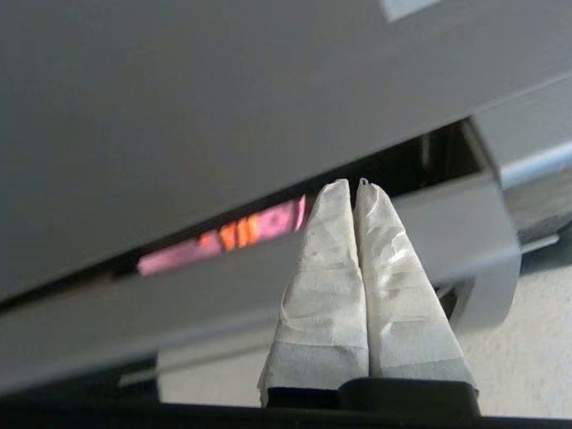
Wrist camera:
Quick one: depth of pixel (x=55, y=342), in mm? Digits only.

196

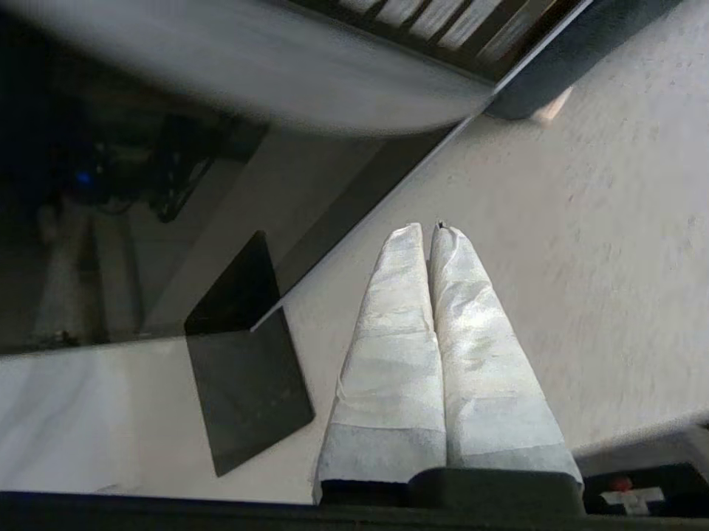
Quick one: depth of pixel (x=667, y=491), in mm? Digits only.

252

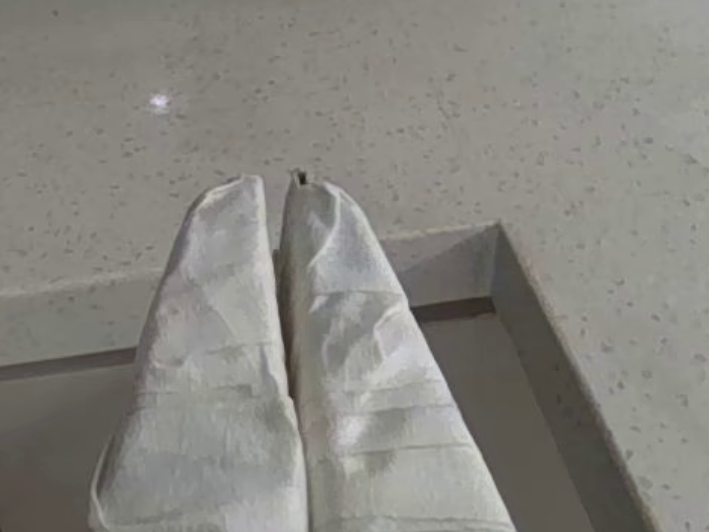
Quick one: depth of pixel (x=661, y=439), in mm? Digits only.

302

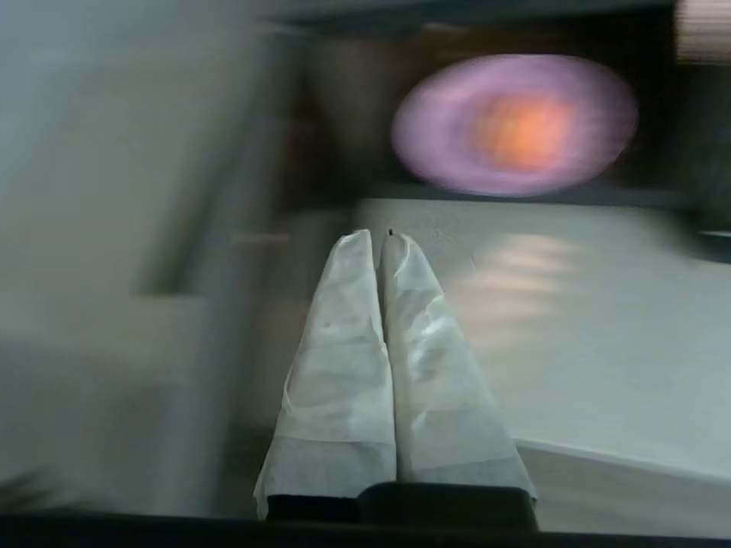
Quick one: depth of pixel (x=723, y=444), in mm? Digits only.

419

